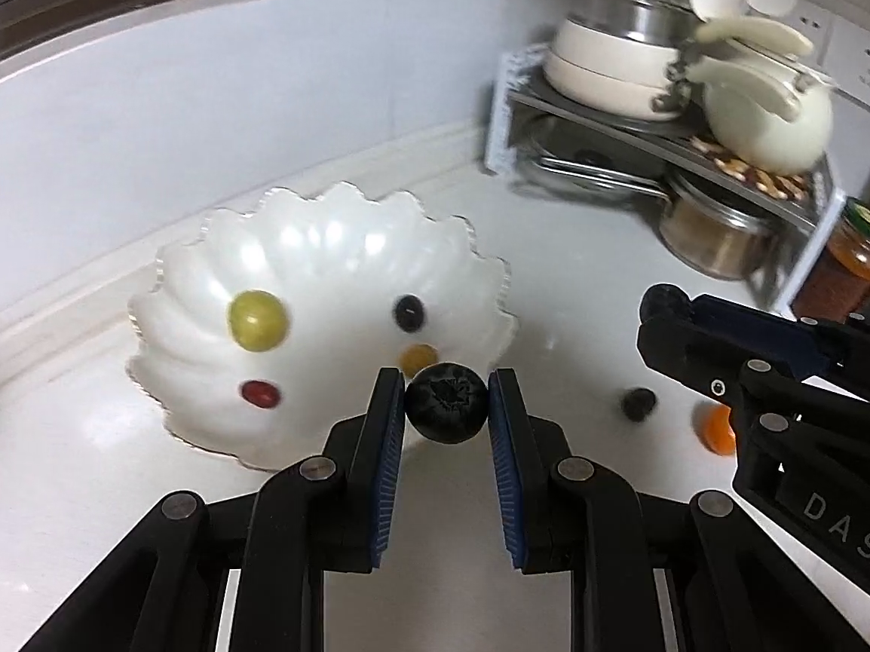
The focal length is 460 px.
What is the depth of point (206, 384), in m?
0.303
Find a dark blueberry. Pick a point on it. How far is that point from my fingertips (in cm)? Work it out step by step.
Where the fingertips would meet: pixel (444, 384), depth ≈ 13.1 cm
Dark blueberry: pixel (447, 403), depth ≈ 11.6 cm
Forward = object depth − fingertip depth = 11.6 − 13.1 = -1.5 cm
Right of the fingertips ≈ 0.1 cm
Down from the fingertips ≈ 0.1 cm
Total distance = √(forward² + right² + down²) = √((-1.5)² + 0.1² + 0.1²) = 1.5 cm
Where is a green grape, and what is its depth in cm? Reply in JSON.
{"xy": [256, 320], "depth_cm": 32.1}
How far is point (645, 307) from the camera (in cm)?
15.0
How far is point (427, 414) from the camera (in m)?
0.115
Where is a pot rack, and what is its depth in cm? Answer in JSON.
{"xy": [669, 144], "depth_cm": 43.3}
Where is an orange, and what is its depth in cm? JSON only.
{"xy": [718, 429], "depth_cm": 29.5}
